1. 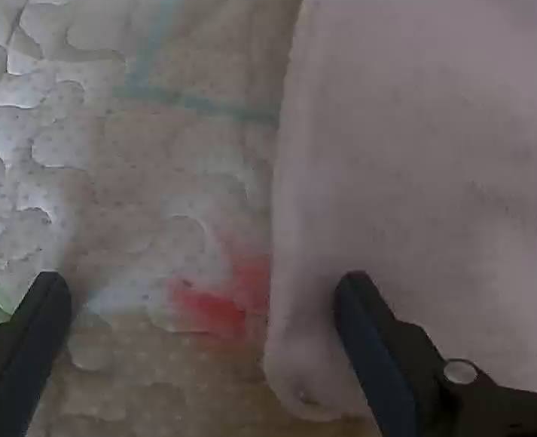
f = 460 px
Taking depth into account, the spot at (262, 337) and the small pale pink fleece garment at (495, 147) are 86 mm apart.
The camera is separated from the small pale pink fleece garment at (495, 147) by 125 mm.
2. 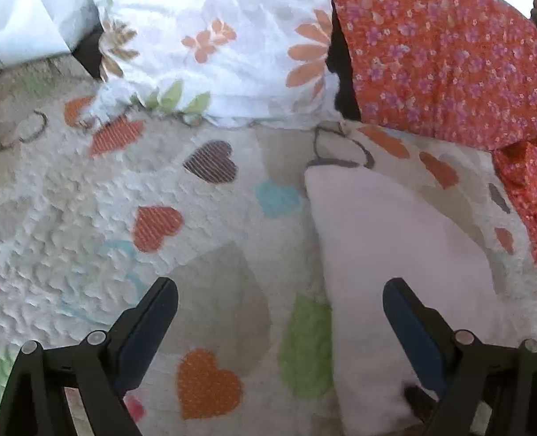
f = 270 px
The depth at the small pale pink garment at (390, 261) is 244 mm.
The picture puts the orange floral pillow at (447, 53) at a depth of 365 mm.
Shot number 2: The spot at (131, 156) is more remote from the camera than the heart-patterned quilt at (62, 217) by 76 mm.
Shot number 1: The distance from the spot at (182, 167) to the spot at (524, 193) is 103 mm.
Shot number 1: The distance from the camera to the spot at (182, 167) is 132 mm.
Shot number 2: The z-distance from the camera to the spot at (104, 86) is 347 mm.
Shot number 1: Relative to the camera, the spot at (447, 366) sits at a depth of 82 mm.
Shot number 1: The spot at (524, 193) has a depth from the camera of 124 mm.
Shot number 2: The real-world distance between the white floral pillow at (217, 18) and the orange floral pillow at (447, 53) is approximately 423 mm.
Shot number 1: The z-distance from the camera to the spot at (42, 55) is 137 mm.
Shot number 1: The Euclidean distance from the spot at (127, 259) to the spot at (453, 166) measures 94 mm.
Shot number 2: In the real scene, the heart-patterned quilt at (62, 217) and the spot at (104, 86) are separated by 239 mm, point to point.
